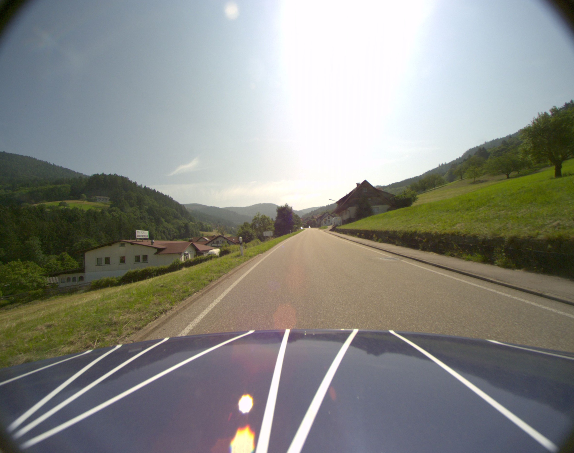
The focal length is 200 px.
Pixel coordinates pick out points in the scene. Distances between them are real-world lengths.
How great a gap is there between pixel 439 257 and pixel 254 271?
794 cm

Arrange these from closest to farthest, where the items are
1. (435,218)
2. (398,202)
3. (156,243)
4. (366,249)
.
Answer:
1. (435,218)
2. (366,249)
3. (156,243)
4. (398,202)

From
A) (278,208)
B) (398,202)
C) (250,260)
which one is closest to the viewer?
(250,260)

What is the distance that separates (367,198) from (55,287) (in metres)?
67.6

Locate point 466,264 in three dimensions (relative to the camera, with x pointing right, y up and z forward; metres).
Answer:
(6.36, -1.27, 7.20)

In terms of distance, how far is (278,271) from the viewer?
775cm

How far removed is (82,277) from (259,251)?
4773 cm

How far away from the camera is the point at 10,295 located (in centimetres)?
3019

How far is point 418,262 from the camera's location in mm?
8126

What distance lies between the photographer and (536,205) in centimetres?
689

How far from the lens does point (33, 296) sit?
97.0 ft

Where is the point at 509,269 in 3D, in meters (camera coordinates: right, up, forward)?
(6.41, -1.18, 5.83)

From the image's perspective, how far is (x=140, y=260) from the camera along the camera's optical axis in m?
38.7

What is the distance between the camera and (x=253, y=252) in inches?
508

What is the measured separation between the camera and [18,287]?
116ft

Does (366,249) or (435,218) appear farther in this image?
(366,249)

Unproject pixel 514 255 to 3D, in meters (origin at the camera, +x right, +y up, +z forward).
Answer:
(6.53, -0.77, 5.81)

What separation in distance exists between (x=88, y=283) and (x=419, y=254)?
140 ft

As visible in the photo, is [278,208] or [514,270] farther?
[278,208]

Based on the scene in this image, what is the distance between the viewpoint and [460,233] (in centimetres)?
802

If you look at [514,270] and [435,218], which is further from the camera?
[435,218]

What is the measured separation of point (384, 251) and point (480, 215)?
4.39 metres

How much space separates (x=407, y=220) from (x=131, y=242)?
42.8 meters
